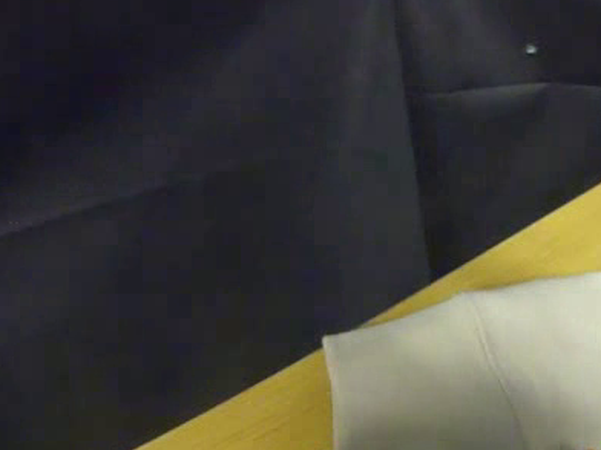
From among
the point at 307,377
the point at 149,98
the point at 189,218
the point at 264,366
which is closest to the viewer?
the point at 307,377

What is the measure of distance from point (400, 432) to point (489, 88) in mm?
503

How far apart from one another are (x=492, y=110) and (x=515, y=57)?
0.266ft

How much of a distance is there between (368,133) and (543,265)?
1.284 feet

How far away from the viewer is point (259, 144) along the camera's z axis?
0.542 m

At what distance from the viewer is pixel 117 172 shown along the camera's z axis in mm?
503

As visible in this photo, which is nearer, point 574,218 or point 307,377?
point 307,377

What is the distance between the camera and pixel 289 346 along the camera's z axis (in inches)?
25.60

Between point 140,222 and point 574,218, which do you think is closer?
point 574,218

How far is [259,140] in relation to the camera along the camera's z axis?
0.539 m

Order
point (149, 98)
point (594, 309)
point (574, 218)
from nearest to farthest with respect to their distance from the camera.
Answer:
1. point (594, 309)
2. point (574, 218)
3. point (149, 98)

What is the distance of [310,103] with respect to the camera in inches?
21.26

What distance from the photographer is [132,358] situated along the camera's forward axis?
58.3 centimetres

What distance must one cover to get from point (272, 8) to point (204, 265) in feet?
1.089

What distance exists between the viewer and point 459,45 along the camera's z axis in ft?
1.711

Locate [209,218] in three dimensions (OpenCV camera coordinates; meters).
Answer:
(-0.105, -0.010, 0.556)

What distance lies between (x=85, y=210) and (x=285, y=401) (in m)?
0.408

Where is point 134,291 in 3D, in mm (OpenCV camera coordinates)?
(-201, 82, 557)

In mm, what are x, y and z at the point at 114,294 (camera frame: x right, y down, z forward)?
(-226, 85, 550)

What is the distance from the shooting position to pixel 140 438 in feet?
2.027

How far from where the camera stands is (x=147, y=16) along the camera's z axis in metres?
0.444

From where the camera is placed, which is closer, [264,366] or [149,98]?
[149,98]

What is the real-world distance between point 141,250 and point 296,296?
209 millimetres
